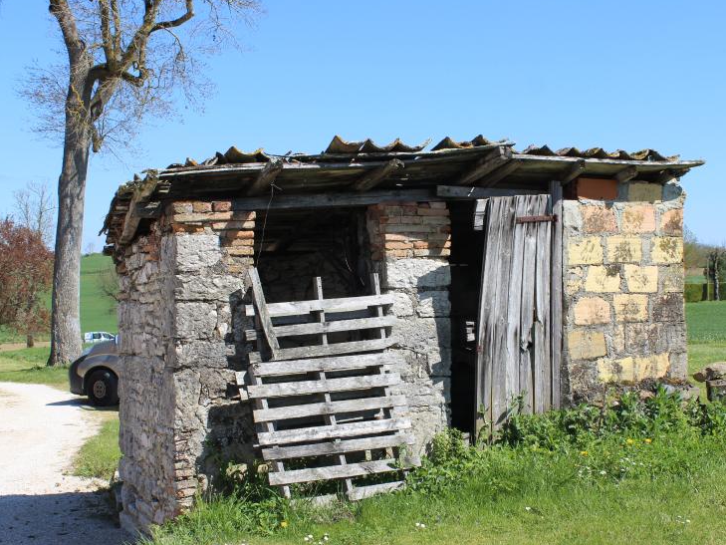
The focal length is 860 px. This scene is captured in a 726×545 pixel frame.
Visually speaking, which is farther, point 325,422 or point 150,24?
point 150,24

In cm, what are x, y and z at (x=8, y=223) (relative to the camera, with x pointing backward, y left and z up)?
(-3046, 1233, 170)

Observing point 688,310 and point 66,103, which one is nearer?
point 66,103

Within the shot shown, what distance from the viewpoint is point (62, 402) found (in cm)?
1910

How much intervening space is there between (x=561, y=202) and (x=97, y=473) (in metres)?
7.54

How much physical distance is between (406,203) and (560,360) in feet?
6.51

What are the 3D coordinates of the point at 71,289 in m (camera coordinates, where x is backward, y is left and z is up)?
(-23.87, 7.98, -0.47)

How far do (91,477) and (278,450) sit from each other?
19.3ft

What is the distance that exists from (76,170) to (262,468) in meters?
18.6

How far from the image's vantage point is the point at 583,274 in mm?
7868

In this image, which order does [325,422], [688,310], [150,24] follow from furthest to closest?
[688,310]
[150,24]
[325,422]

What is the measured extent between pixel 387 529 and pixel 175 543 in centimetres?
158

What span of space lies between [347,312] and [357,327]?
1.57 ft

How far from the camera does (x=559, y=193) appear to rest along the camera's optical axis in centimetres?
783

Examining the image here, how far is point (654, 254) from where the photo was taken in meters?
8.20

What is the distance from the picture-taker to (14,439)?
14.5 m

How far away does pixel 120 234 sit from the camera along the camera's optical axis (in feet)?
30.2

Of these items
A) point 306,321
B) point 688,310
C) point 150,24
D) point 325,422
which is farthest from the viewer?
point 688,310

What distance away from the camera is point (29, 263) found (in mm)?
29402

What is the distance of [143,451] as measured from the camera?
8.29 m

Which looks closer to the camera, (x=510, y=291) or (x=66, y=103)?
(x=510, y=291)

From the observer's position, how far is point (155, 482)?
768cm

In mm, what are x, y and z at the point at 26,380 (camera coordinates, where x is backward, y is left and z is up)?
(-24148, 9309, -2981)
